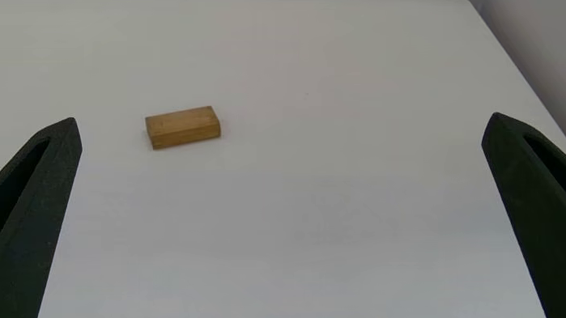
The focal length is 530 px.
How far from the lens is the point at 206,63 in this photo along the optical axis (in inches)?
21.50

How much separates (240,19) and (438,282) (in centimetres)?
39.1

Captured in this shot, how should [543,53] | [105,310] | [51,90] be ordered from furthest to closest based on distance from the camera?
[543,53]
[51,90]
[105,310]

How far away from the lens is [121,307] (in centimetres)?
32.0

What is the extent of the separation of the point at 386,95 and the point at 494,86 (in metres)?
0.12

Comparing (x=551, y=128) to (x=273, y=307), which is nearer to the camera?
(x=273, y=307)

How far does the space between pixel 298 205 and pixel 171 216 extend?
0.320 feet

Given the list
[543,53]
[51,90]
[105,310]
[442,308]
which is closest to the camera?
[105,310]

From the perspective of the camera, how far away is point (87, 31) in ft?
1.88

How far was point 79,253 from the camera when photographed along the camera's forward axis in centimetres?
34.6

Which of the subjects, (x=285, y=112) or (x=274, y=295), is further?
(x=285, y=112)

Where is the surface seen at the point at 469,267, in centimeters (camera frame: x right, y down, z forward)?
(13.0, 7.7, 38.9)

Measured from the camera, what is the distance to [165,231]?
1.225 ft

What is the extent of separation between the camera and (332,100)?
52.3 centimetres

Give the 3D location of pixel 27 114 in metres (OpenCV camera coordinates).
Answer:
(-0.235, -0.042, 0.451)

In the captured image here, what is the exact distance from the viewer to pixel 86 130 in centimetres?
44.5

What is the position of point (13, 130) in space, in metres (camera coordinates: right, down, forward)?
(-0.240, -0.026, 0.434)

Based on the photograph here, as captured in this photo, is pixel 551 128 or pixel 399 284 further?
pixel 551 128

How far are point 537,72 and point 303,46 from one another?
26.0 centimetres

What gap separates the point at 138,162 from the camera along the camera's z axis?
424mm

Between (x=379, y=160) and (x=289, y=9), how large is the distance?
0.28m

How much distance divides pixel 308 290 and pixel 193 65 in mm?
284

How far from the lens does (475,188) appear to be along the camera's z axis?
0.45 metres
